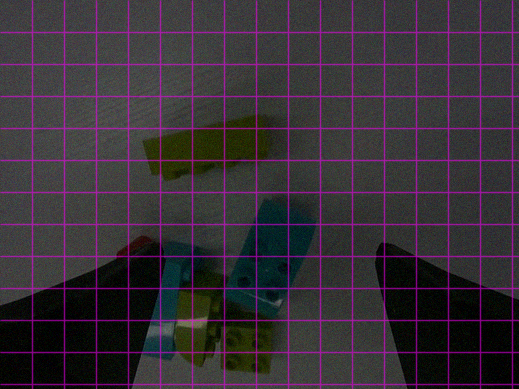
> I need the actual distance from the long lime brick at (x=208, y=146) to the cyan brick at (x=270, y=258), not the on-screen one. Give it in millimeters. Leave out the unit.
66
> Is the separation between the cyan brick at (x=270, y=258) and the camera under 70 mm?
Nope.
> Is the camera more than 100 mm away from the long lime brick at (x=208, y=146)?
Yep.
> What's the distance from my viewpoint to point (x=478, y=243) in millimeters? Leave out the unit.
206
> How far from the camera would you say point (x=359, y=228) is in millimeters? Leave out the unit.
212
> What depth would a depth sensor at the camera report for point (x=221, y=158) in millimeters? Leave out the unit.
184
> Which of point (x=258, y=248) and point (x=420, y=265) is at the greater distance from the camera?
point (x=258, y=248)
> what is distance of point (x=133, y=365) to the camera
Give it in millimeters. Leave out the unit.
121
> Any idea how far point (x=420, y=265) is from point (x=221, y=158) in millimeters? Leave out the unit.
109
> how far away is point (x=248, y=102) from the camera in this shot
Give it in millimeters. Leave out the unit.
206
